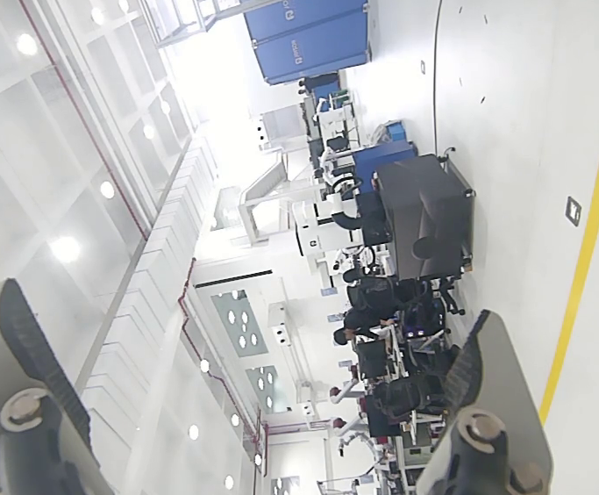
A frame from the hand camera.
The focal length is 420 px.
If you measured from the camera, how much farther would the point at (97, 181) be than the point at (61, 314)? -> 0.99 m
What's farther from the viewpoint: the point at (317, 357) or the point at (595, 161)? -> the point at (317, 357)
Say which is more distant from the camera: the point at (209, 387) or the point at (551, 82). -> the point at (209, 387)
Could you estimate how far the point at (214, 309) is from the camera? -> 6.83 m
